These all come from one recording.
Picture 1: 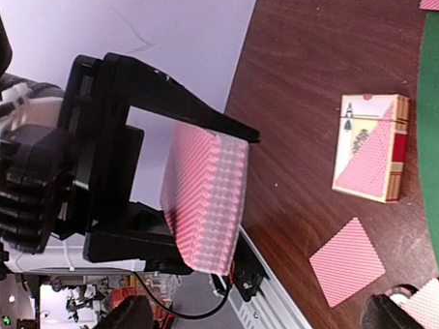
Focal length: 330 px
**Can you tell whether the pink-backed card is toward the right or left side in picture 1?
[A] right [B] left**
[A]

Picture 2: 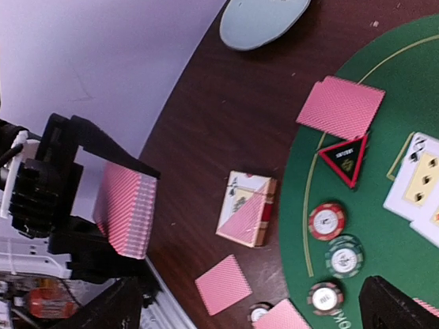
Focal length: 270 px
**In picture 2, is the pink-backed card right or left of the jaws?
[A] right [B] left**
[A]

